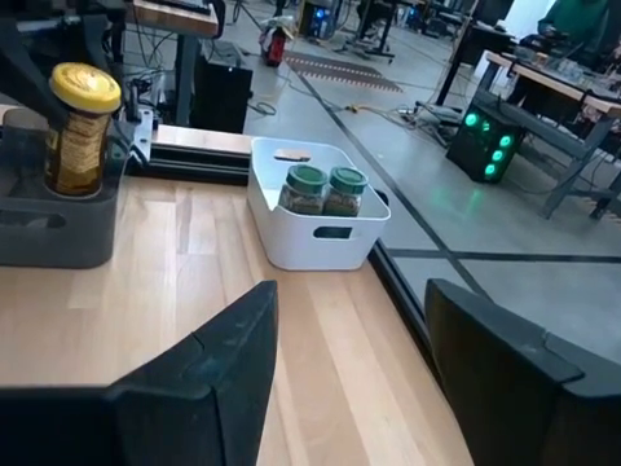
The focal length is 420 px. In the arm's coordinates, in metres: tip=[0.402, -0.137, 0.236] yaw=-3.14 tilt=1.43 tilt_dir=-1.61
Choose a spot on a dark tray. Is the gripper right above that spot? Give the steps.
Dark tray: at (30, 206)
Spot straight below the gripper: below the image
Offset right in the image ≈ -0.218 m
Offset up in the image ≈ 0.236 m
Image right, in the arm's axes = (cos(yaw), sin(yaw)) = (cos(-3.14), sin(-3.14)) = (-1.000, -0.002)
Image up, in the arm's axes = (-sin(yaw), cos(yaw)) = (0.002, -1.000)
Move = offset right × image right + offset up × image up = -0.218 × (-1.000, -0.002) + 0.236 × (0.002, -1.000) = (0.218, -0.236) m
Goal = tip + move = (0.402, -0.137) + (0.218, -0.236) = (0.620, -0.373) m
Distance to move = √(0.218² + (-0.236)²) = 0.321 m
Lined up (within 0.02 m)? 0.321 ≥ 0.02, so no
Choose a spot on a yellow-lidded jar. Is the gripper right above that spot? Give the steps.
Yellow-lidded jar: at (79, 123)
Spot straight below the gripper: below the image
Offset right in the image ≈ -0.180 m
Offset up in the image ≈ 0.242 m
Image right, in the arm's axes = (cos(yaw), sin(yaw)) = (cos(-3.14), sin(-3.14)) = (-1.000, -0.002)
Image up, in the arm's axes = (-sin(yaw), cos(yaw)) = (0.002, -1.000)
Move = offset right × image right + offset up × image up = -0.180 × (-1.000, -0.002) + 0.242 × (0.002, -1.000) = (0.180, -0.242) m
Goal = tip + move = (0.402, -0.137) + (0.180, -0.242) = (0.582, -0.379) m
Distance to move = √(0.180² + (-0.242)²) = 0.302 m
Lined up (within 0.02 m)? 0.302 ≥ 0.02, so no
